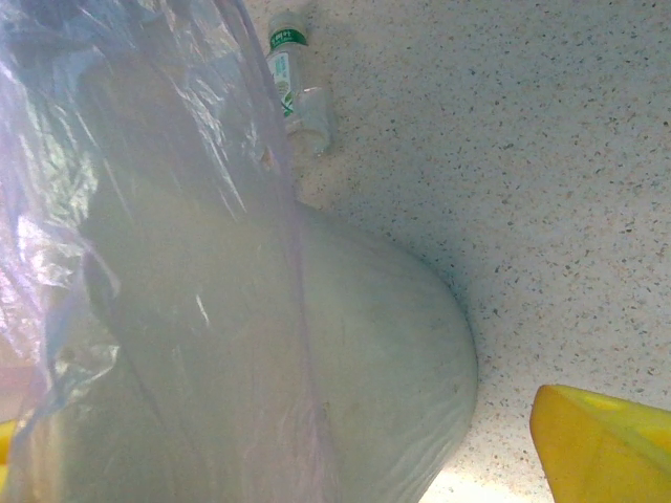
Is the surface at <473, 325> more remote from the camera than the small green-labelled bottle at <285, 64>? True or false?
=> false
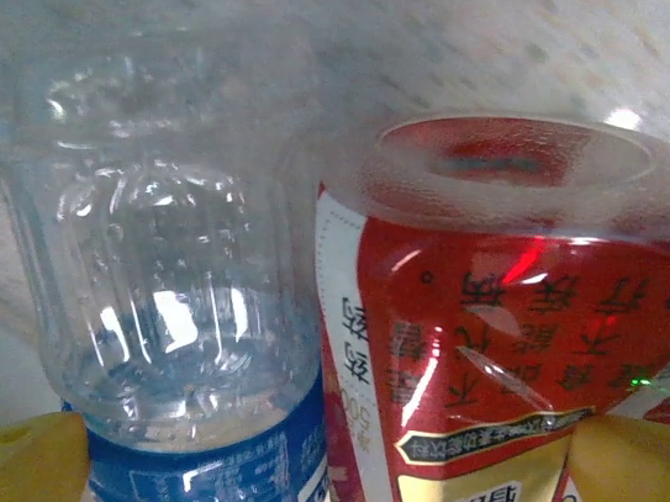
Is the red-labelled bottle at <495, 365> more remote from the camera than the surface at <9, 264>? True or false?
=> false
